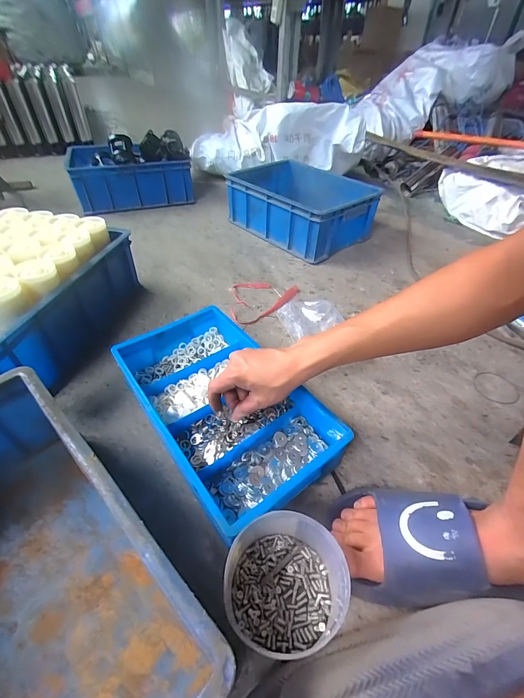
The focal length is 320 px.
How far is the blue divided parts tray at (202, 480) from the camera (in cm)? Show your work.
Edge pixels: (177, 319), (293, 499)
Actual span ≈ 32.7 cm
Span in pixels = √((293 − 177)² + (499 − 319)²) = 214 px
Depth = focal length × actual span ÷ span in pixels = 320 × 32.7 ÷ 214 = 48.9 cm
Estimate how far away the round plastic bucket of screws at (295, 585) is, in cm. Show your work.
Edge pixels: (286, 510), (286, 660)
Actual span ≈ 15.6 cm
Span in pixels = 660 − 510 = 150 px
Depth = focal length × actual span ÷ span in pixels = 320 × 15.6 ÷ 150 = 33.3 cm
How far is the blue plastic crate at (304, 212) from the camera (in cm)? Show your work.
Edge pixels: (226, 183), (372, 228)
Actual span ≈ 47.5 cm
Span in pixels = √((372 − 226)² + (228 − 183)²) = 153 px
Depth = focal length × actual span ÷ span in pixels = 320 × 47.5 ÷ 153 = 99.3 cm
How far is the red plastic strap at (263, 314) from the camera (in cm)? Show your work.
Edge pixels: (231, 292), (299, 291)
Actual span ≈ 16.1 cm
Span in pixels = √((299 − 231)² + (292 − 291)²) = 68 px
Depth = focal length × actual span ÷ span in pixels = 320 × 16.1 ÷ 68 = 75.8 cm
